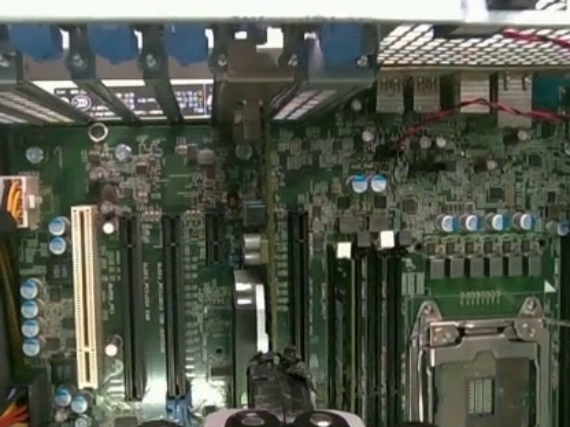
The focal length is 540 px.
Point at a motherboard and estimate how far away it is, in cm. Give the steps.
Pixel: (376, 237)
Edge pixels: (20, 274), (559, 268)
Size in pixels = √((559 − 20)² + (274 − 268)²) = 539 px
Actual size ≈ 27.3 cm
Distance = focal length × actual size / size in pixels = 540 × 27.3 / 539 = 27.4 cm
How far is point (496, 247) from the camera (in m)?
0.276
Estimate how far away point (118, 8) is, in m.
0.111
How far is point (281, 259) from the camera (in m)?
0.267
